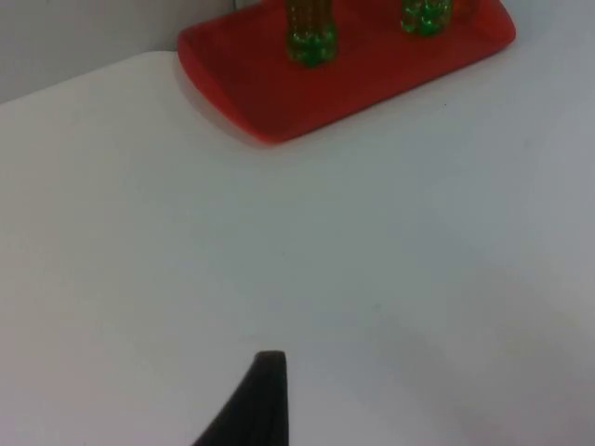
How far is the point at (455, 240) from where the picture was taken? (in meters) 0.510 m
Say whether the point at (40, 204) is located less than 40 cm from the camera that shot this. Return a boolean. false
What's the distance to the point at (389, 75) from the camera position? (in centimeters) 66.6 cm
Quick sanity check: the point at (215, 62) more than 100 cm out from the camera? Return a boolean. false
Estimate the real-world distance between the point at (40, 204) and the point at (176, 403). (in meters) 0.270 m
